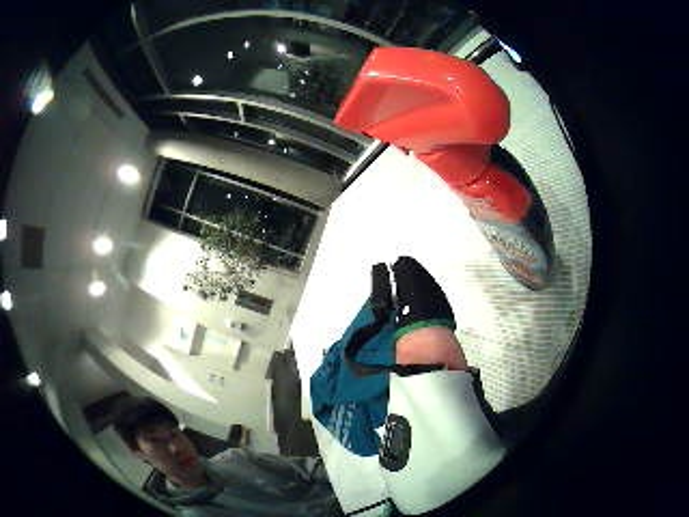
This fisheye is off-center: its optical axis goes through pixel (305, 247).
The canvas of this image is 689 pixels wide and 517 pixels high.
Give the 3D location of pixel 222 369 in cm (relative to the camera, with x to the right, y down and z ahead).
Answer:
(-181.0, 269.3, 286.9)

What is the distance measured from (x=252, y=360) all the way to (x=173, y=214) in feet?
12.21

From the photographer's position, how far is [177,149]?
2144mm

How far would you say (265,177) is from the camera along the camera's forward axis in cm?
254.4

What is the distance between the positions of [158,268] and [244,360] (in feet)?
8.94

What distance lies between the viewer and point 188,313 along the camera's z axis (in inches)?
112.70

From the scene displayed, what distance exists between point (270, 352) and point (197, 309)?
177.9 centimetres

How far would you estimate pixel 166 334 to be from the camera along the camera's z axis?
2.70 metres

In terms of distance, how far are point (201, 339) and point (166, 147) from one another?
3833 millimetres

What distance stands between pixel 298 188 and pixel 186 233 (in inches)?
99.53

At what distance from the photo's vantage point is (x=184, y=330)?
281.1cm

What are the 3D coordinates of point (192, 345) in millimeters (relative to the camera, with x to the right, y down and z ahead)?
(-2443, 2145, 2811)

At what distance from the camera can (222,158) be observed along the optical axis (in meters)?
2.32

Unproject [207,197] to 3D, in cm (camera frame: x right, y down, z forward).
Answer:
(-218.0, -112.5, 330.1)

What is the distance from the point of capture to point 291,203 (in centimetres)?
366.4

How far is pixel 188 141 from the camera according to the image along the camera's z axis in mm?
2134

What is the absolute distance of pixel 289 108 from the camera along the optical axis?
1.66 metres

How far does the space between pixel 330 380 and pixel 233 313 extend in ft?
10.86
